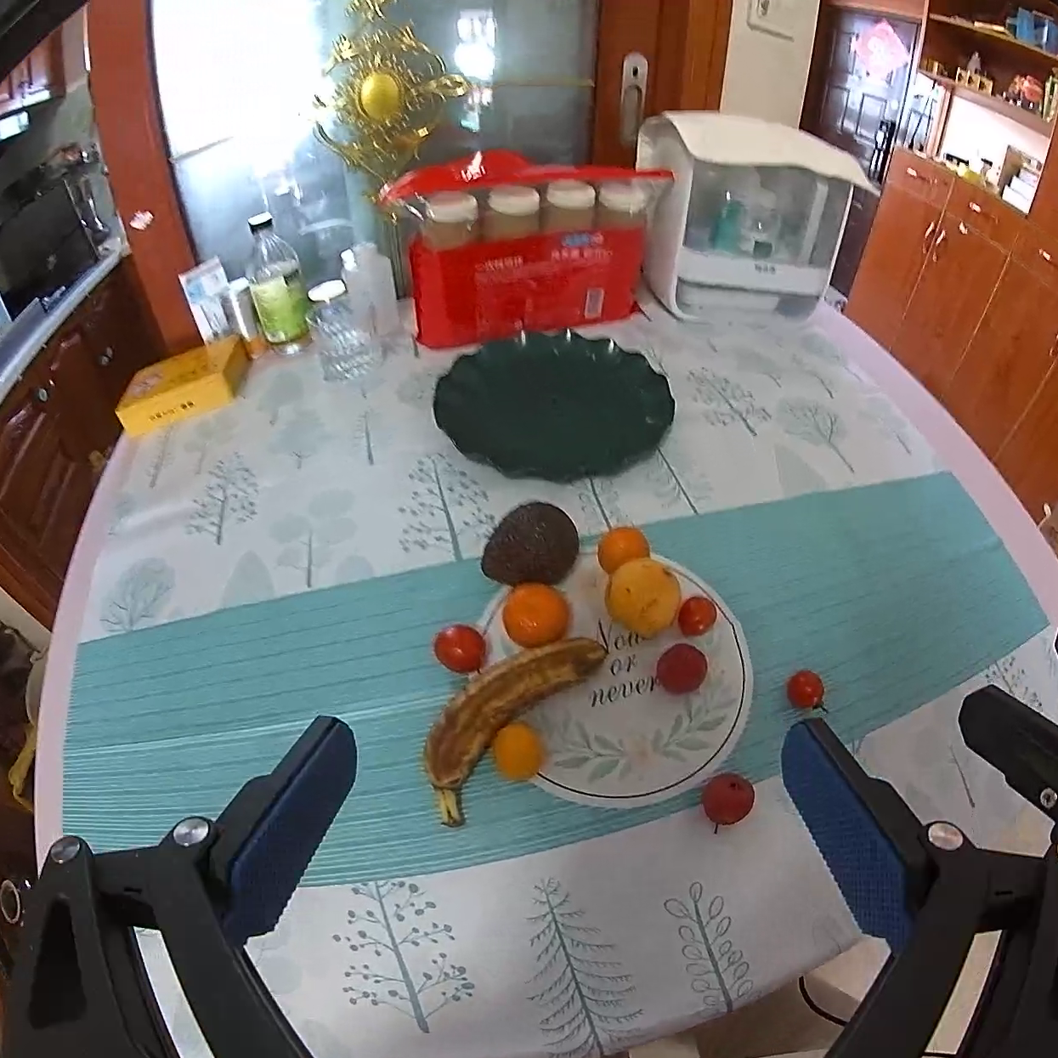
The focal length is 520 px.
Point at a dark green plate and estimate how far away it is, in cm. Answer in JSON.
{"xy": [473, 373], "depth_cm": 53.2}
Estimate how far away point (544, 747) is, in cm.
33.0
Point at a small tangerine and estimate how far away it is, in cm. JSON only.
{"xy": [517, 751], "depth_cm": 30.3}
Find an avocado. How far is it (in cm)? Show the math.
Position in the image: (530, 543)
Endpoints: (513, 586), (554, 506)
Size in the image = √((554 − 513)² + (586 − 506)²) = 90 px
True size ≈ 6.4 cm
Depth = focal length × true size / size in the image = 520 × 6.4 / 90 = 37.0 cm
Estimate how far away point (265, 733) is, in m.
0.32
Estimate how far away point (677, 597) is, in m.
0.35
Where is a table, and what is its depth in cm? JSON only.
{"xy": [167, 475], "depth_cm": 46.5}
